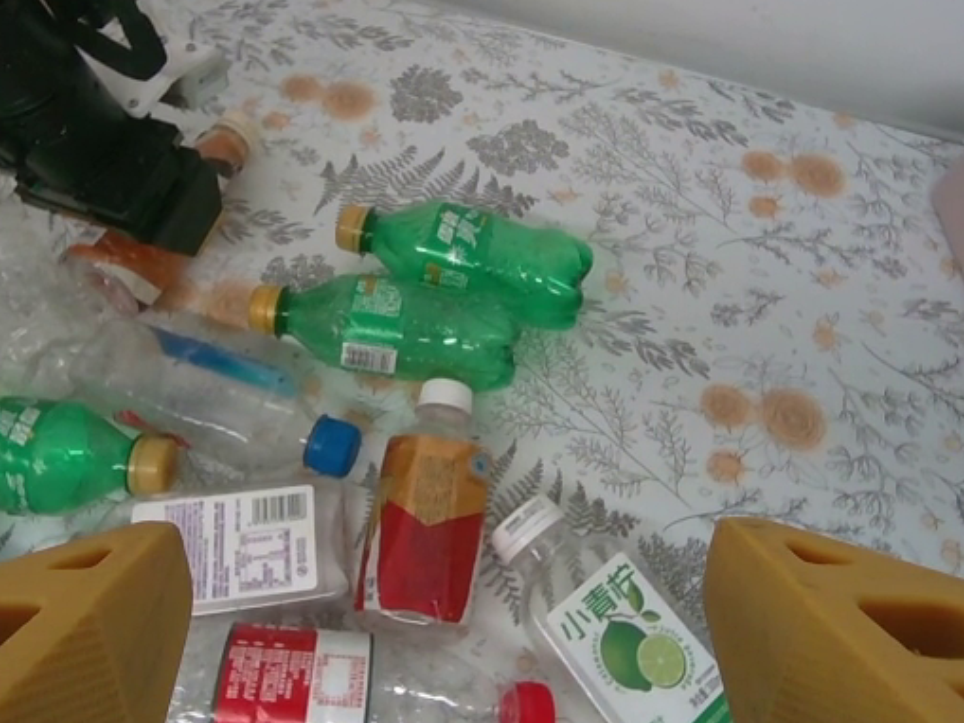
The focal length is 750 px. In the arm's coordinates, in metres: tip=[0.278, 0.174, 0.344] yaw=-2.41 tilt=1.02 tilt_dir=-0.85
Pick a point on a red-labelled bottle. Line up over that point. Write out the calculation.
Red-labelled bottle: pixel (425, 538)
Spot straight below the gripper: (442, 703)
Error right in the image ≈ -0.009 m
Error up in the image ≈ 0.068 m
Image right, in the arm's axes = (cos(yaw), sin(yaw)) = (cos(-2.41), sin(-2.41)) = (-0.744, -0.668)
Image up, in the arm's axes = (-sin(yaw), cos(yaw)) = (0.668, -0.744)
Move = error right × image right + error up × image up = -0.009 × (-0.744, -0.668) + 0.068 × (0.668, -0.744) = (0.052, -0.045) m
New position = tip + move = (0.278, 0.174) + (0.052, -0.045) = (0.330, 0.129) m
Length of the move = √(0.052² + (-0.045)²) = 0.069 m
Lined up before moving (within 0.02 m)? 0.069 ≥ 0.02, so no
